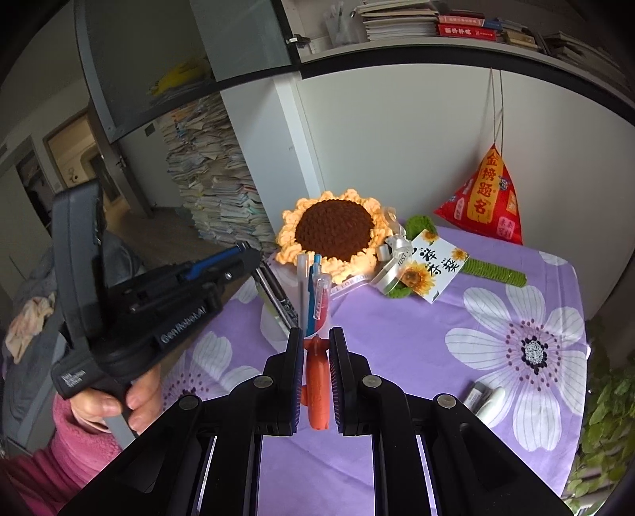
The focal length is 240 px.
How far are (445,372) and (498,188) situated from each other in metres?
0.369

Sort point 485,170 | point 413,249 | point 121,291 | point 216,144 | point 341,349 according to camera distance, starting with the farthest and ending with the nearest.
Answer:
point 216,144 → point 485,170 → point 413,249 → point 121,291 → point 341,349

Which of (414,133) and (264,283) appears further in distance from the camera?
(414,133)

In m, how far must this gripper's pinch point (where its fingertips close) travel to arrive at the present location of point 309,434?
0.178

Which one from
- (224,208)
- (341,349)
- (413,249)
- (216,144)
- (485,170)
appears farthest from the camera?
(224,208)

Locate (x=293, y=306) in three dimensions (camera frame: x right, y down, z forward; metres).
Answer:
(-0.025, 0.040, 0.274)

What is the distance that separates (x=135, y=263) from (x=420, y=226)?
1464 millimetres

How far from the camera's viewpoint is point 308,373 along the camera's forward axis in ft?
0.406

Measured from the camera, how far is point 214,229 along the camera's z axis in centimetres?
147.9

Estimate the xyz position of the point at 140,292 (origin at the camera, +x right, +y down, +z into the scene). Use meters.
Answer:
(-0.131, 0.016, 0.150)

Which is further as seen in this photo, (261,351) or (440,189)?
(440,189)

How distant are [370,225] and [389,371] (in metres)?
0.231

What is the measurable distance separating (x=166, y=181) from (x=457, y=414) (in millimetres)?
2732

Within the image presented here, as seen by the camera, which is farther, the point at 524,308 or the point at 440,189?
the point at 440,189

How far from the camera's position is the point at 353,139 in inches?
23.15

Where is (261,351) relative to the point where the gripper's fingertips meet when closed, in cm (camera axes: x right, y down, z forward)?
(-7.7, 7.6, 19.7)

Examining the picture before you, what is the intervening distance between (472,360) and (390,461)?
0.268m

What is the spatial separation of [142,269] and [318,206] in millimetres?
1340

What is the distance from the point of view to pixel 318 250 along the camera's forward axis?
375 mm

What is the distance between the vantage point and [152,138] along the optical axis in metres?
1.650

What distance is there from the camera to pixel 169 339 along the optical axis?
0.342 ft

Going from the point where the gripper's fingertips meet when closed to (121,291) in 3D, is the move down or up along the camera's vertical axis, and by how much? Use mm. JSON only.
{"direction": "up", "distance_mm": 21}

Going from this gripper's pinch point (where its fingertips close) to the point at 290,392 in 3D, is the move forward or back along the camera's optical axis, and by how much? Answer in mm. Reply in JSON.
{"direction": "back", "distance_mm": 54}

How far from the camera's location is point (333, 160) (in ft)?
2.203

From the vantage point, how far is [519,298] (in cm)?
26.8

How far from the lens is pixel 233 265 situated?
175 mm

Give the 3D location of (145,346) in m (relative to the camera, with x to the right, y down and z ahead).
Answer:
(-0.082, 0.036, 0.094)
